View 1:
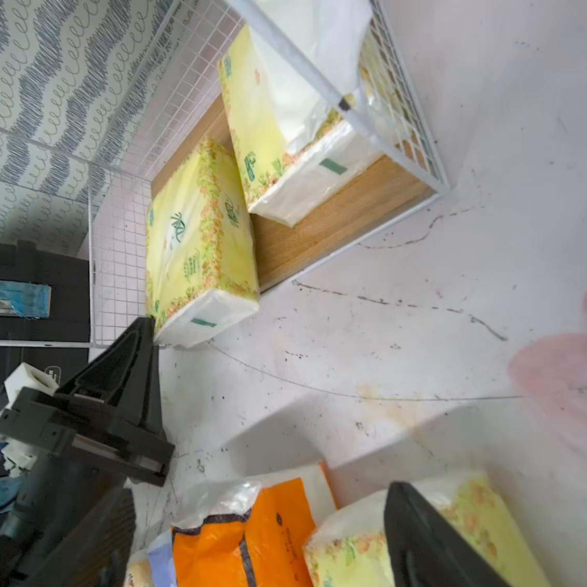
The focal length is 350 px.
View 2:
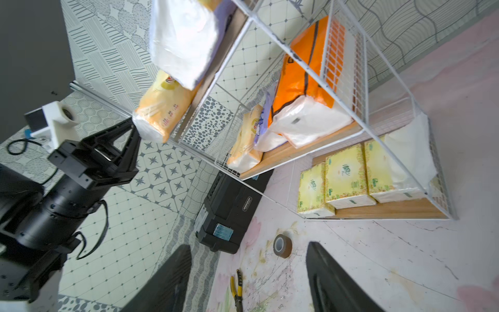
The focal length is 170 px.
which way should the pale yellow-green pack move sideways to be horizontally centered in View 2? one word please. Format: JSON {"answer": "left"}
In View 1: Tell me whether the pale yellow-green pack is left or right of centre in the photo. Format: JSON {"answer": "left"}
